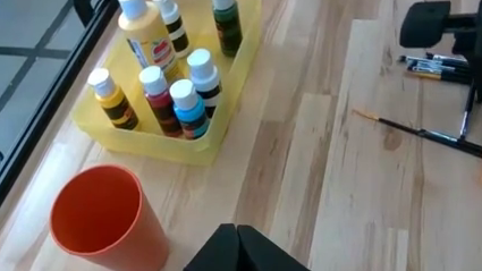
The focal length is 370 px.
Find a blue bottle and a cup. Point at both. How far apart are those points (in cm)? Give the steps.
Blue bottle: pixel (189, 109), depth ≈ 39.8 cm
Cup: pixel (107, 229), depth ≈ 37.7 cm
Difference across the image ≈ 15.3 cm
Depth difference = 39.8 − 37.7 = 2.1 cm
Total distance = √(difference across the image² + depth difference²) = √(15.3² + 2.1²) = 15.4 cm
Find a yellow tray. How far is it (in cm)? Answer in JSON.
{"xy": [144, 142], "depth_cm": 43.7}
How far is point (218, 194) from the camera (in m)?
0.431
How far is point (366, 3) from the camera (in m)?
0.529
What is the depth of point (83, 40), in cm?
63.3
